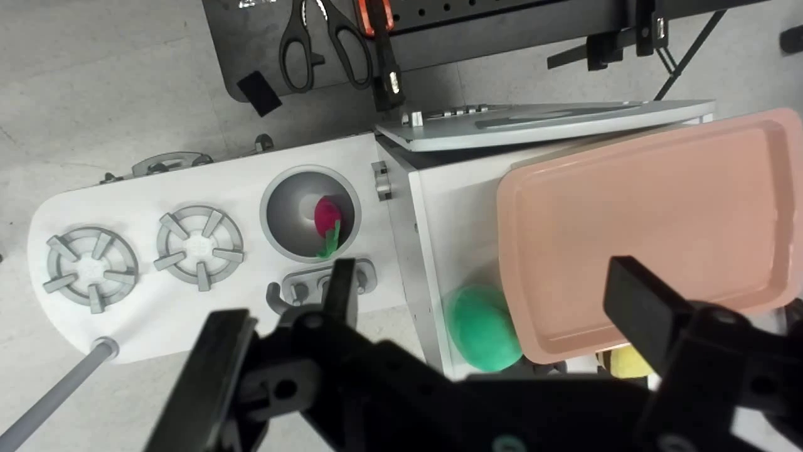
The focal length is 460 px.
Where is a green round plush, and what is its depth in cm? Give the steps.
Pixel: (478, 316)
Opposite edges: (451, 338), (510, 319)
Size in the image = sqrt((510 - 451)^2 + (338 - 319)^2) = 62 px
Physical size ≈ 4.9 cm
Depth = focal length * physical size / size in the image = 460 * 4.9 / 62 = 36.4 cm
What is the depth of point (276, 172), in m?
0.738
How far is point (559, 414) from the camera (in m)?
0.087
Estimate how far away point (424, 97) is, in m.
1.166
